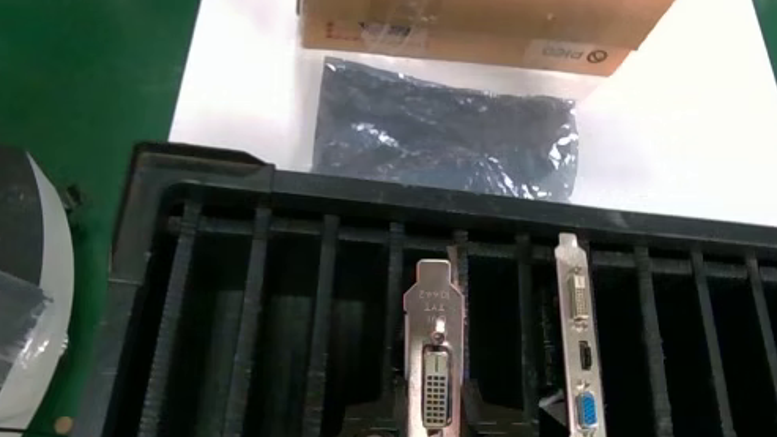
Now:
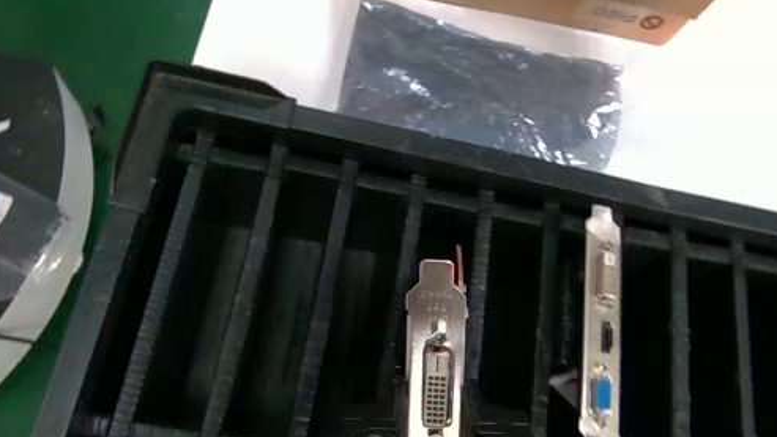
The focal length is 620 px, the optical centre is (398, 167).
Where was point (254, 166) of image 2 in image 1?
[241, 230]
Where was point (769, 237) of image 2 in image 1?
[724, 245]
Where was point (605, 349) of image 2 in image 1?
[586, 367]
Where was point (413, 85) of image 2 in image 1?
[382, 137]
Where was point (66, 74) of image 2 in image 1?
[39, 158]
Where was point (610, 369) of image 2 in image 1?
[592, 386]
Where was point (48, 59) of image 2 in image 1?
[20, 144]
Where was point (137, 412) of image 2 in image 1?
out of view
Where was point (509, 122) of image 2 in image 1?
[476, 162]
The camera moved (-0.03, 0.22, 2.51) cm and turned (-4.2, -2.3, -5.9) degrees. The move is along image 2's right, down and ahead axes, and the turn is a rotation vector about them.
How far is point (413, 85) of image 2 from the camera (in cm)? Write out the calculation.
Same point in image 1: (382, 137)
Lens distortion: small
Without the rotation = (382, 137) rotated by (4.2, 2.3, 5.9) degrees = (412, 91)
Disparity in y = 91 - 85 = 6 px, too small to triangulate
Depth: about 49.7 cm
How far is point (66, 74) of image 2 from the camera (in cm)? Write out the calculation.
Same point in image 1: (39, 158)
Lens distortion: small
Without the rotation = (39, 158) rotated by (4.2, 2.3, 5.9) degrees = (75, 78)
Disparity in x = 75 - 66 = 9 px, too small to triangulate
Depth: about 114.7 cm
